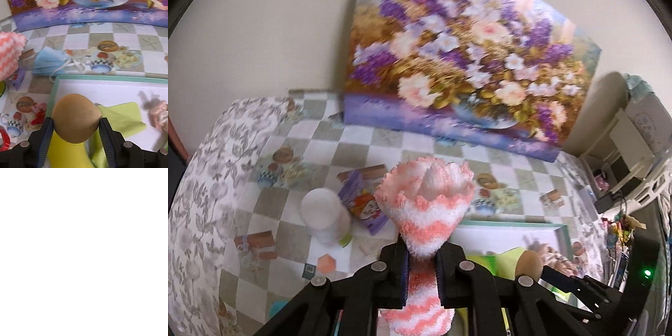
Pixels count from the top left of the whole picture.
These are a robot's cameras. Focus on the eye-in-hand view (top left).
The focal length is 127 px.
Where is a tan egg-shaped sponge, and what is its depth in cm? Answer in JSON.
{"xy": [75, 119], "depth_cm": 11.4}
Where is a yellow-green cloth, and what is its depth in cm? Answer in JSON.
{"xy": [122, 117], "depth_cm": 21.2}
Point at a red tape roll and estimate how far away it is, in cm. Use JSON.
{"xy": [0, 139], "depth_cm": 24.7}
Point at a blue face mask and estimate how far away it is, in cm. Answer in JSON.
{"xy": [50, 61], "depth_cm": 28.2}
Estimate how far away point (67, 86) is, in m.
0.26
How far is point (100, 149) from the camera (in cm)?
17.7
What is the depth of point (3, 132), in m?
0.24
